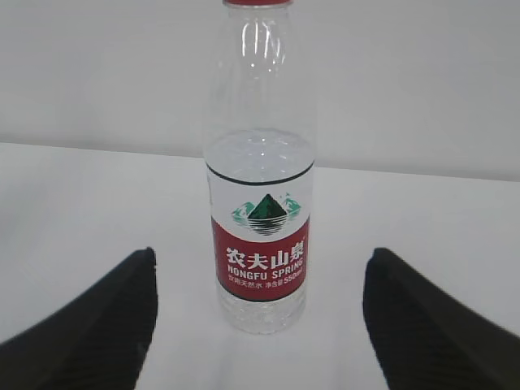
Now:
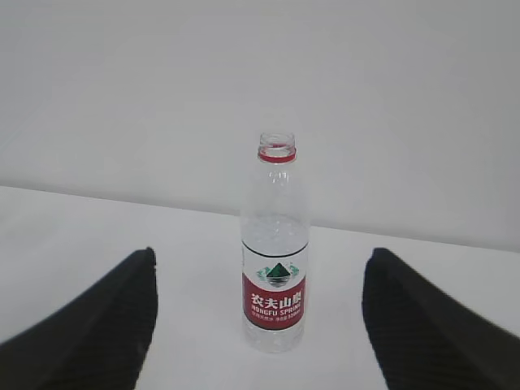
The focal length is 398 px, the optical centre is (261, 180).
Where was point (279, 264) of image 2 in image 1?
[268, 196]
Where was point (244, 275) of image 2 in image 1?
[213, 220]
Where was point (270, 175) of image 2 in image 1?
[245, 35]
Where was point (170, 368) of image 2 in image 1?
hidden
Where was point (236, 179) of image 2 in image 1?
[205, 109]
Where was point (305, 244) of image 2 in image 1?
[310, 165]
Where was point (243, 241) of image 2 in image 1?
[208, 164]
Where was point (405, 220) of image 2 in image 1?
[427, 153]
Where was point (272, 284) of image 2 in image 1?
[258, 231]
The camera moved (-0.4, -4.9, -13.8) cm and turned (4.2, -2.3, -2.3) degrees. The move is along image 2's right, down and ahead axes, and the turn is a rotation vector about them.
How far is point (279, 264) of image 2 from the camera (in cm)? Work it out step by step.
In image 1: (268, 196)
Lens distortion: small
Corrected for the turn = (268, 196) rotated by (-4.2, 2.3, 2.3) degrees = (283, 226)
Shift in y = 226 - 264 = -38 px
Pixels from centre = 226 - 180 = 46 px
Depth = (focal length × move down - pixels from centre × move ahead) / shift = (398 × (-4.9) - 46 × (-13.8)) / (-38) = (-1950.2 - (-634.8)) / (-38) = -1315.4 / (-38) = 34.6 cm
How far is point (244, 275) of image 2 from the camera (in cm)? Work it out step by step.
In image 1: (213, 220)
Lens distortion: small
Corrected for the turn = (213, 220) rotated by (-4.2, 2.3, 2.3) degrees = (227, 248)
Shift in y = 248 - 275 = -27 px
Pixels from centre = 248 - 180 = 68 px
Depth = (focal length × move down - pixels from centre × move ahead) / shift = (398 × (-4.9) - 68 × (-13.8)) / (-27) = (-1950.2 - (-938.4)) / (-27) = -1011.8 / (-27) = 37.5 cm
